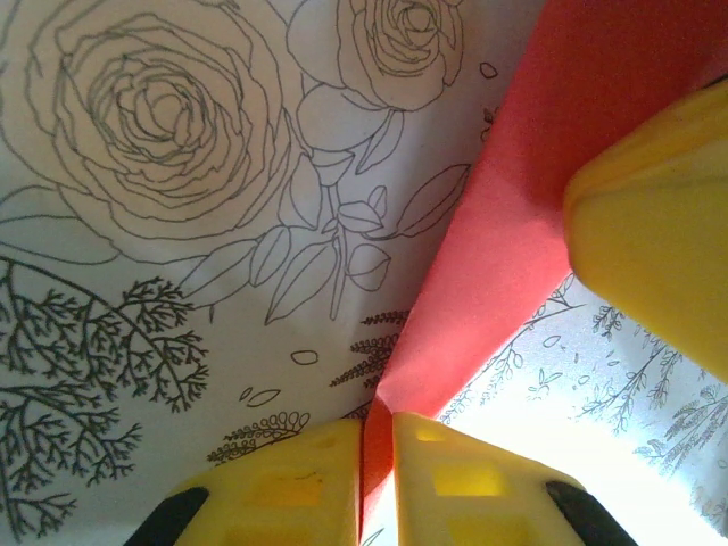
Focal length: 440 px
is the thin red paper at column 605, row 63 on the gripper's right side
Yes
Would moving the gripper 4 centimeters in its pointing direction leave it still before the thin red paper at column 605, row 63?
No
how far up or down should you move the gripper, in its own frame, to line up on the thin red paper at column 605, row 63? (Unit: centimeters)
Nudge it 7.1 centimeters up.
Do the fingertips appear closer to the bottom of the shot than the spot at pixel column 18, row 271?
Yes.
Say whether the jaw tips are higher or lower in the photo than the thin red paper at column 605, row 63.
The jaw tips are lower in the photo.
